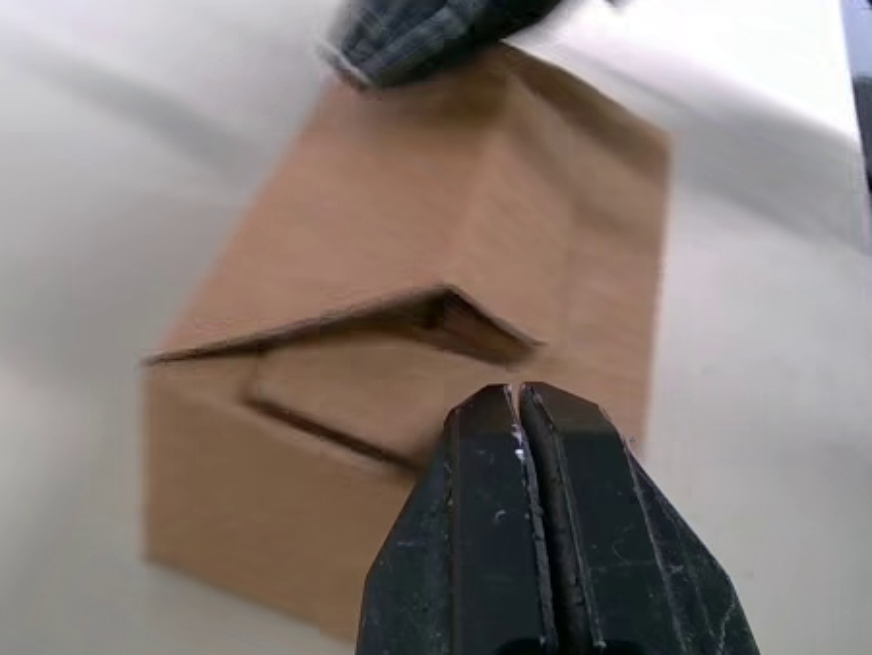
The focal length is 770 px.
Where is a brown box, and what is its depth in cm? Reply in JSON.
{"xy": [454, 233], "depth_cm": 10.7}
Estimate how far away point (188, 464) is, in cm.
10.2
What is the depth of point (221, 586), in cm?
12.3
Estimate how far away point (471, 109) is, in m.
0.13
